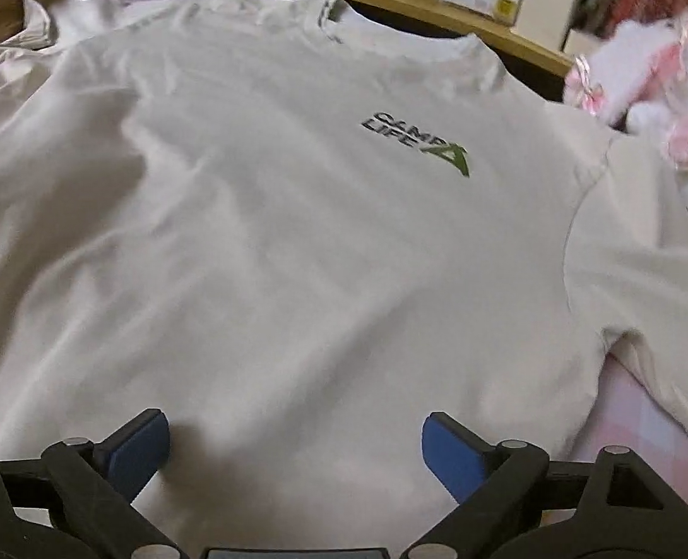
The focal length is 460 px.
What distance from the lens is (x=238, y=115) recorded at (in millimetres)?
290

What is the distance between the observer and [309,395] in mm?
171

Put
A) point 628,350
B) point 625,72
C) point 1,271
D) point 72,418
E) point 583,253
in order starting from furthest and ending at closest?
point 625,72, point 583,253, point 628,350, point 1,271, point 72,418

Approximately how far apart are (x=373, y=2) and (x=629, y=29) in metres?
0.261

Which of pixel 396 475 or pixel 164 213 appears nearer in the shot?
pixel 396 475

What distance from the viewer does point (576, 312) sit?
22.4cm

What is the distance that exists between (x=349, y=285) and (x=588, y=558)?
0.544 ft

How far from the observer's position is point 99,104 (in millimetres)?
284

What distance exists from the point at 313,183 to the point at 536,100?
0.264 meters

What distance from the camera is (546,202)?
11.16 inches

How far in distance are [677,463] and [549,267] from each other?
127 mm

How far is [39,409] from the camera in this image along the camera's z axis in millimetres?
146

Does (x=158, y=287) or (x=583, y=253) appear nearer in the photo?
(x=158, y=287)

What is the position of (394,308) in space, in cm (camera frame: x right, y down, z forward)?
(2.2, 1.2, 20.5)

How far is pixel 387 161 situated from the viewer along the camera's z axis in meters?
0.278

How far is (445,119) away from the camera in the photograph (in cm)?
33.0

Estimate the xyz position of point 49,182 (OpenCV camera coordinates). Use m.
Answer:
(-0.164, -0.057, 0.225)

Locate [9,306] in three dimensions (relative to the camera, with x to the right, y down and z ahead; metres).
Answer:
(-0.148, 0.010, 0.172)

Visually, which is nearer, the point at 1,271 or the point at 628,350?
the point at 1,271

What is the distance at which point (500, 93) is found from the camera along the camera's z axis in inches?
15.04

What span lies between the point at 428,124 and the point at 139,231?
0.689ft

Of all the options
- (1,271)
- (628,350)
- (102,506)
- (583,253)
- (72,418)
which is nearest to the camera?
(102,506)
